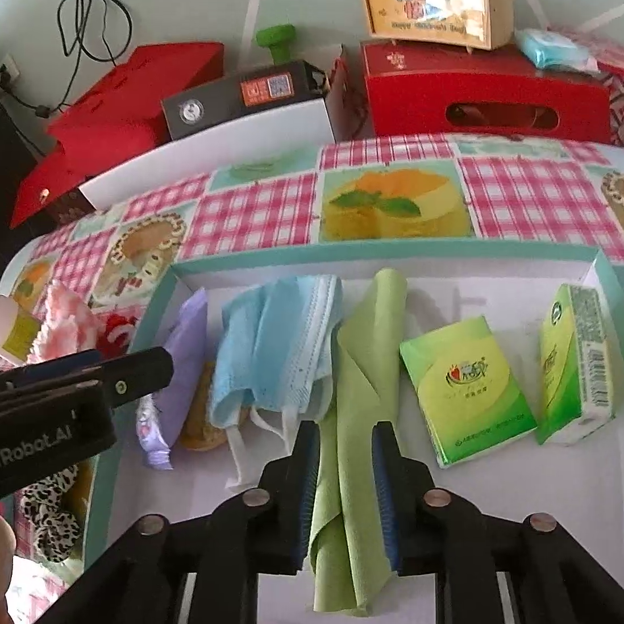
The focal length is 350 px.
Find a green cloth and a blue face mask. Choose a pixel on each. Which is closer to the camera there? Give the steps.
Green cloth: at (349, 563), depth ~ 12.5 cm
Blue face mask: at (273, 363), depth ~ 16.6 cm
Depths: 12.5 < 16.6
Closer: green cloth
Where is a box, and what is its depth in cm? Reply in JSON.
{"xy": [475, 409], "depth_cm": 14.0}
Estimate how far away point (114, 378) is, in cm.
11.2
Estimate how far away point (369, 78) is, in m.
0.32
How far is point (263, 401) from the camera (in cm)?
15.5
